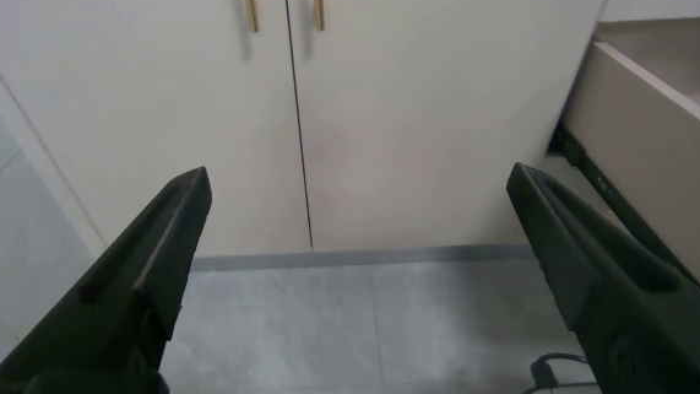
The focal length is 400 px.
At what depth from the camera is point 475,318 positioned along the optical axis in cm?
83.5

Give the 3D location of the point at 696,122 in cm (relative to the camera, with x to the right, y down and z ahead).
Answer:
(36.0, -7.8, 42.1)

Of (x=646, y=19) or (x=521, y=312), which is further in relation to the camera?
(x=521, y=312)

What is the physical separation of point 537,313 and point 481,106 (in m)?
0.49

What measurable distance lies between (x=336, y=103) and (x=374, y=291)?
0.48 metres

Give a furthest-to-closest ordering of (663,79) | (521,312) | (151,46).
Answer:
(521,312) → (663,79) → (151,46)

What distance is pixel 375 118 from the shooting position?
60.2cm

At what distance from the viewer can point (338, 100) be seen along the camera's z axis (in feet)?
1.89

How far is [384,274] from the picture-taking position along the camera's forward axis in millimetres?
930

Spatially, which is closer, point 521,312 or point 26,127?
point 26,127

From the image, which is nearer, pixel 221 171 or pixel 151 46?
pixel 151 46

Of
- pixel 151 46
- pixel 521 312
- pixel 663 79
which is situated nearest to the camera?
pixel 151 46

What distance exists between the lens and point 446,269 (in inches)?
36.98

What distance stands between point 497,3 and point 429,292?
1.965 ft

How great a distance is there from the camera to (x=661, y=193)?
47.5cm

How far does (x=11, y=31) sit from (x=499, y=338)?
934mm

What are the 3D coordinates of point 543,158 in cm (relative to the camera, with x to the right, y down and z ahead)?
(32.9, -6.5, 68.7)

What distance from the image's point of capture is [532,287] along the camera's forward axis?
0.89 meters

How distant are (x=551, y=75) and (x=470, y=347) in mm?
519

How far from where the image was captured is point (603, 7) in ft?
1.69

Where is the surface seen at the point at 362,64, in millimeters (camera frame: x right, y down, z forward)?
(15, -180, 539)

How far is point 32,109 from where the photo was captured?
0.54 metres

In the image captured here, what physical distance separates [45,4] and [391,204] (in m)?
0.58
